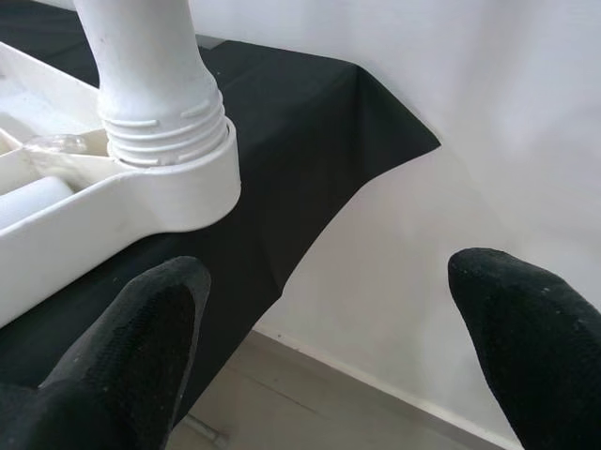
Looking through the camera, the spot at [531, 24] is about 318 millimetres away.
Of the spot at [526, 376] and the spot at [362, 380], the shallower in depth is the spot at [526, 376].
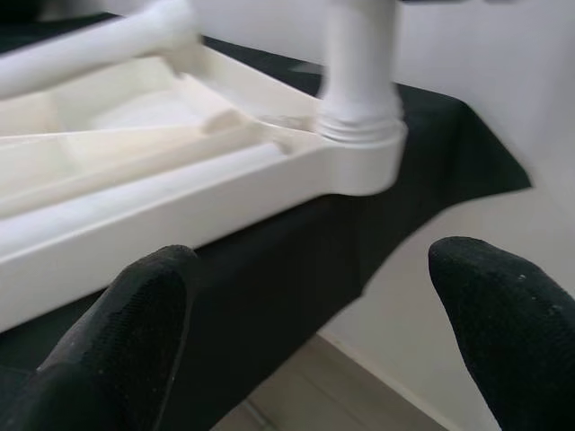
Looking through the camera, the spot at [163, 383] is about 74 millimetres away.
Of the spot at [523, 293] and the spot at [442, 250], the shallower in depth is the spot at [523, 293].
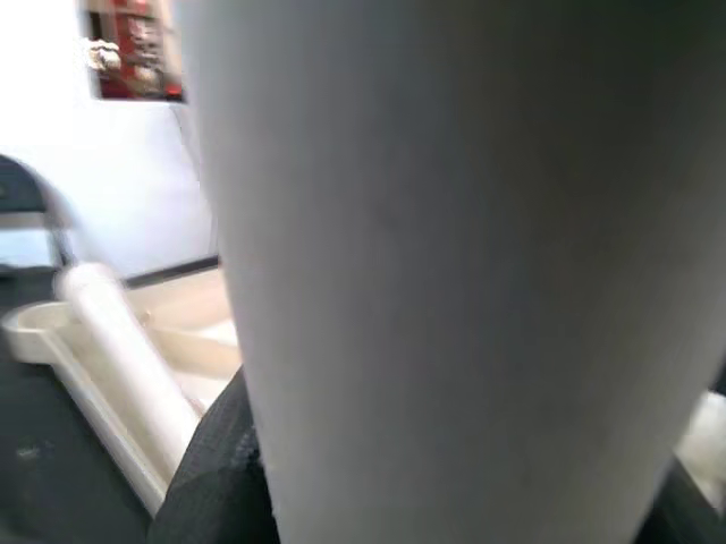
Looking through the camera, the spot at [528, 325] is about 48 millimetres away.
